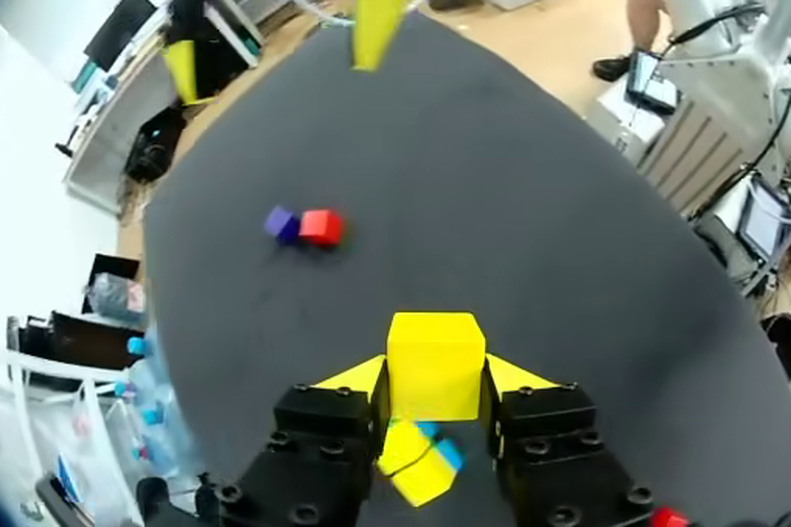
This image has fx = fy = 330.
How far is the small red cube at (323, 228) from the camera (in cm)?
36.2
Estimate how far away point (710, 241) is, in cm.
67.0
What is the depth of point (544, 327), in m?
0.282
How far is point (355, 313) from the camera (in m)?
0.325
